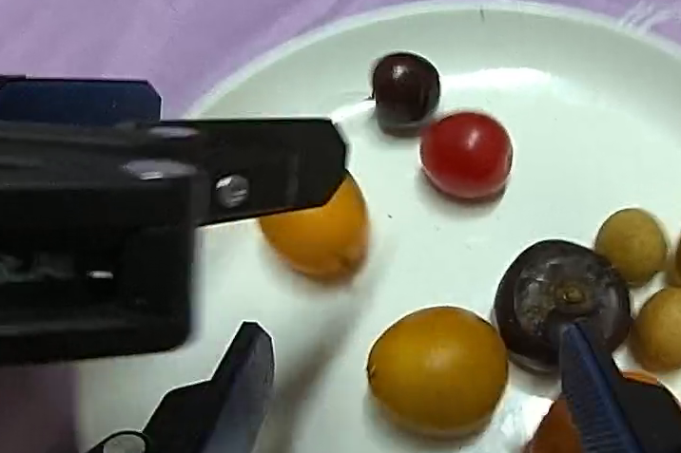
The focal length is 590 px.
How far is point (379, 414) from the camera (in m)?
0.169
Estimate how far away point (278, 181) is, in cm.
10.6
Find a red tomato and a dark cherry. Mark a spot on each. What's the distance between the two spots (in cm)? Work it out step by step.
Red tomato: pixel (463, 153), depth: about 19.6 cm
Dark cherry: pixel (405, 84), depth: about 21.3 cm
Gap across the image: about 3.3 cm
Depth gap = 21.3 - 19.6 = 1.7 cm
Straight-line distance = sqrt(gap across the image^2 + depth gap^2) = sqrt(3.3^2 + 1.7^2) = 3.7 cm
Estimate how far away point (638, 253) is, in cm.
17.2
